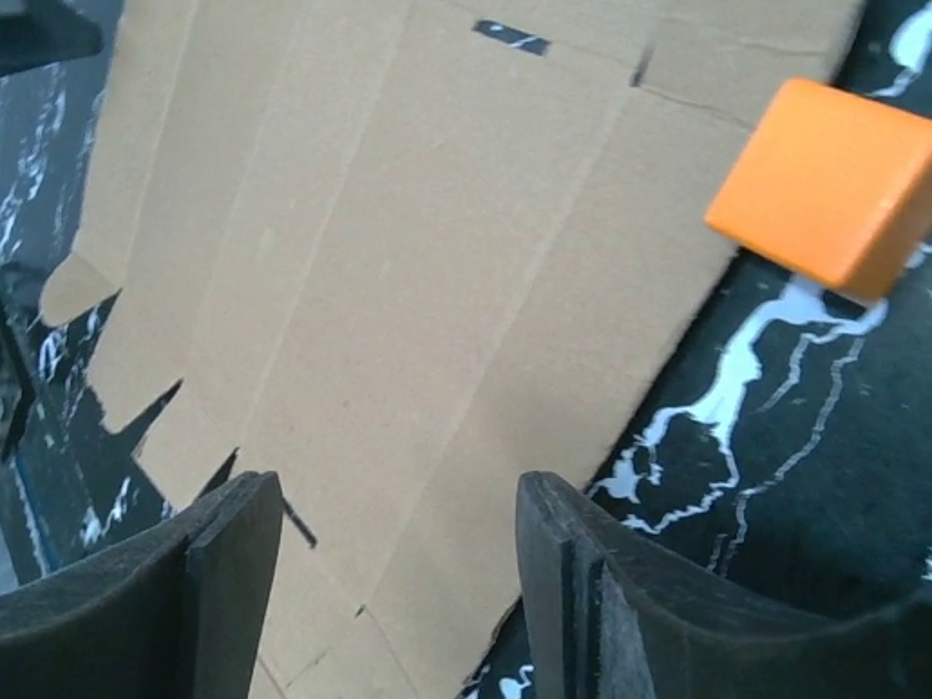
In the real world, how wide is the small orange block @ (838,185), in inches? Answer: Best guess: 1.5 in.
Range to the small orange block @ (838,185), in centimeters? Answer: The small orange block @ (838,185) sits about 11.8 cm away.
